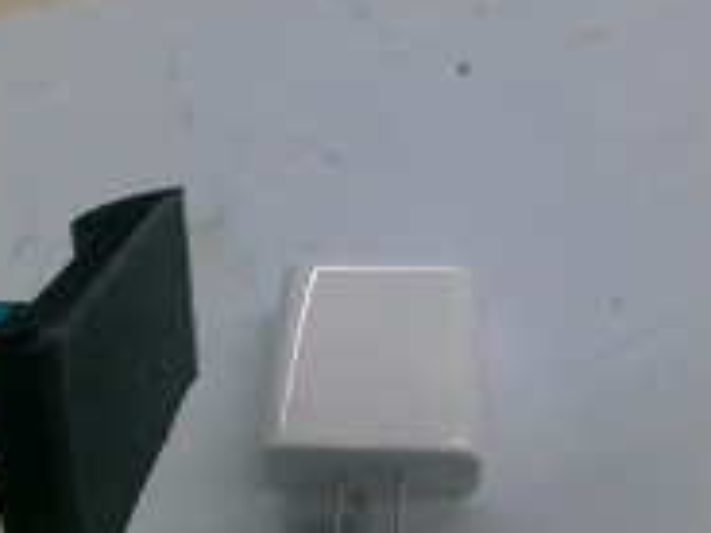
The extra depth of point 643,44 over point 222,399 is 7.1 centimeters.
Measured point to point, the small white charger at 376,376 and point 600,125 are 12.8 centimeters apart.
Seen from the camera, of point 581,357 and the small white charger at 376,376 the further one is point 581,357.
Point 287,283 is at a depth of 20.1 centimeters.
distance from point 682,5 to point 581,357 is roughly 15.5 centimeters
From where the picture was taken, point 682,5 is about 29.5 centimeters away.
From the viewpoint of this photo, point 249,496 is 19.8 centimeters away.
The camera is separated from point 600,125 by 26.2 centimeters.
